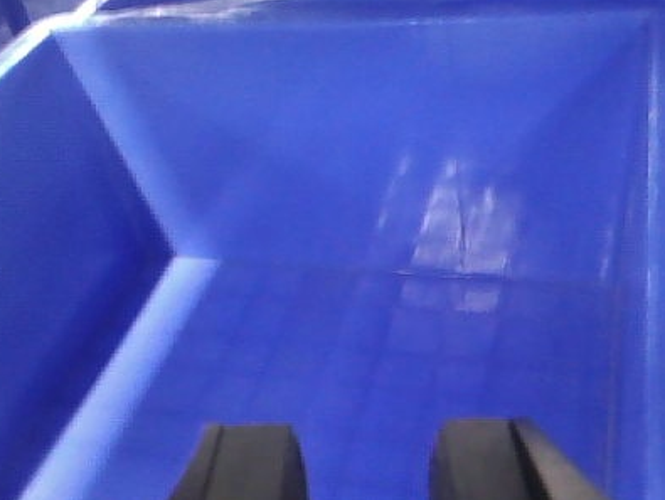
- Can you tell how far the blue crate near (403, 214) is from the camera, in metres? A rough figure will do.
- 0.50 m
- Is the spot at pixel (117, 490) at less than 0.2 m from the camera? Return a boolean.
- false
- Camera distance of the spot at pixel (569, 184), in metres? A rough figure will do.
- 0.45 m
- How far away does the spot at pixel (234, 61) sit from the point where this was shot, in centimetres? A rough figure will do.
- 47 cm
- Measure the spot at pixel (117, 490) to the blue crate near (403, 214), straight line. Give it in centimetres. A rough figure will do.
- 22 cm
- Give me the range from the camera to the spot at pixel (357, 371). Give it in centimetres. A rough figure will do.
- 47 cm
